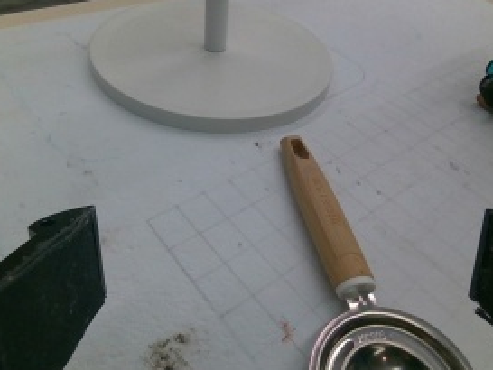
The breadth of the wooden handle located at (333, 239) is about 0.8 inches.
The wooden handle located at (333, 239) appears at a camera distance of 8.1 inches.
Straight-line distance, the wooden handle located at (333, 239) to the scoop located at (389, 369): 2.6 inches.
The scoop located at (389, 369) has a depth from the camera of 6.8 inches.
